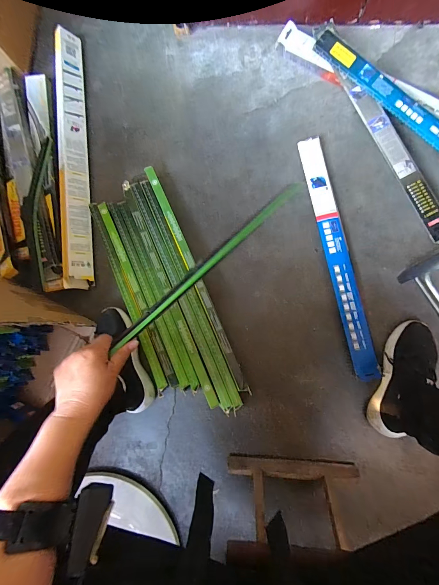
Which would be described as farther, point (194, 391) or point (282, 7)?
point (282, 7)

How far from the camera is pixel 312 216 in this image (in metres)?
0.676

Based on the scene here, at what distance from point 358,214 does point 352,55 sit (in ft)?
1.166

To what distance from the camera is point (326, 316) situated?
0.643 metres

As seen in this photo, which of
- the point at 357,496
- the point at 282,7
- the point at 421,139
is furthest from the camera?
the point at 282,7

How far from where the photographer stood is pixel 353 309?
0.634 m

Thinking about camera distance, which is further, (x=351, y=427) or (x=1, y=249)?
(x=1, y=249)

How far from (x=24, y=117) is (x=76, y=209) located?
0.960 feet

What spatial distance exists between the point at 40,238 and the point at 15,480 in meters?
0.561

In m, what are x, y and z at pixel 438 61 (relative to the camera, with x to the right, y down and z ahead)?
(0.547, -0.579, 0.714)

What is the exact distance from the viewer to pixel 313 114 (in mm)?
726

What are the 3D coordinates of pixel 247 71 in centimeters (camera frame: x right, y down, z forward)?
(7.3, -57.9, 74.8)

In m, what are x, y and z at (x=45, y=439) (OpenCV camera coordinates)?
(-0.186, 0.157, 0.306)

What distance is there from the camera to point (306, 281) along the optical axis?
0.658m

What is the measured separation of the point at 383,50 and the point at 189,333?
0.859 m

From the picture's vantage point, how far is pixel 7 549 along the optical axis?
0.807 ft

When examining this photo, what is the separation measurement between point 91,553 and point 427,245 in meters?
0.792

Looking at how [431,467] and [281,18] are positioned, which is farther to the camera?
[281,18]

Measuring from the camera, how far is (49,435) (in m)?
0.307

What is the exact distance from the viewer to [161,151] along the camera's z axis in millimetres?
741

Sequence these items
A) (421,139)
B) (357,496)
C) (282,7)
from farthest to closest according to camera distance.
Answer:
1. (282,7)
2. (421,139)
3. (357,496)

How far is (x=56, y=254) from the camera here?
27.43 inches

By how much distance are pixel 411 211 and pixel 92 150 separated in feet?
2.616
